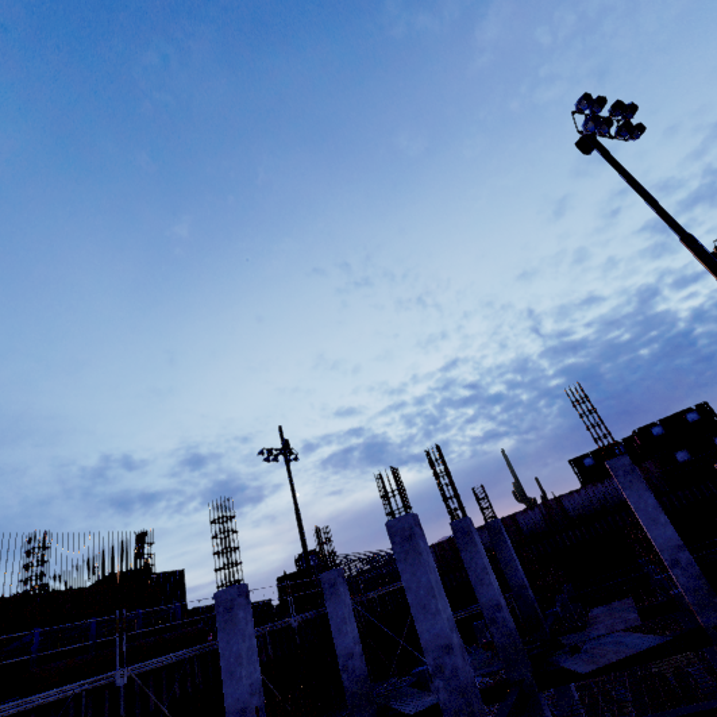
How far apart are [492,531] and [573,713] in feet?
19.5

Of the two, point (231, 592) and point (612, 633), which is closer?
point (231, 592)

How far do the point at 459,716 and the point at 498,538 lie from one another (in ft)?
34.1

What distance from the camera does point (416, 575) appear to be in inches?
358

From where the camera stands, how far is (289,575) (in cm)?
2971

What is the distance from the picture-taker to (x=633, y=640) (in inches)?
453

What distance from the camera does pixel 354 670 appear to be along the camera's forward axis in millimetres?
13884

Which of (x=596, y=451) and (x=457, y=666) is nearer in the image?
(x=457, y=666)

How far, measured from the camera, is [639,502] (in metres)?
11.8

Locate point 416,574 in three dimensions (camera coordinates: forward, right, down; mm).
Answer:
(9111, 1201, 4438)

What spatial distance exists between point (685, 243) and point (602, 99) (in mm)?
5922

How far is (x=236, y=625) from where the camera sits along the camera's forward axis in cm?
1065

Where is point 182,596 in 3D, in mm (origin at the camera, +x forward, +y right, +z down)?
(29539, -11584, 15665)

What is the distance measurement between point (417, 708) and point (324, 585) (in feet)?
14.2

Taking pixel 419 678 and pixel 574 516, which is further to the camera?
pixel 574 516

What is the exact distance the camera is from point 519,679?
1187 cm

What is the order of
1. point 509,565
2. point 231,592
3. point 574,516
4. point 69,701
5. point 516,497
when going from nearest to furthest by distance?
point 231,592 < point 69,701 < point 509,565 < point 574,516 < point 516,497

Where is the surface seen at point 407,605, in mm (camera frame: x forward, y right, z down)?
(31715, 3492, 17605)

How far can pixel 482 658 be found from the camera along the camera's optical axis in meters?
16.2

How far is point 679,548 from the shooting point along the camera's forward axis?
1113 centimetres

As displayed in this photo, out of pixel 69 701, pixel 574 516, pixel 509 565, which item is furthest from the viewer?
pixel 574 516

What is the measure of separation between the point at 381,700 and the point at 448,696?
907 centimetres

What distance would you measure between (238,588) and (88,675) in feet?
24.2
